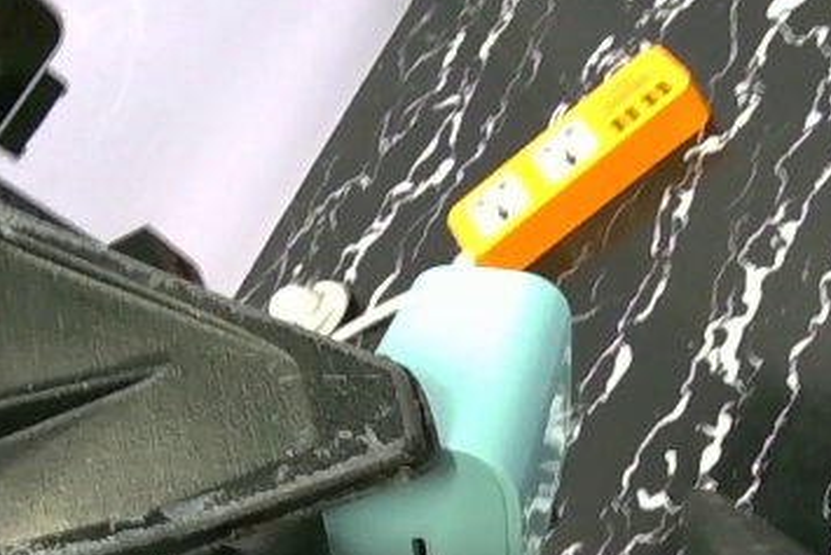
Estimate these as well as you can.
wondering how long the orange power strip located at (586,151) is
about 16.1 cm
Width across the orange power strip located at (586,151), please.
about 5.8 cm
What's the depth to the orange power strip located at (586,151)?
about 51.8 cm
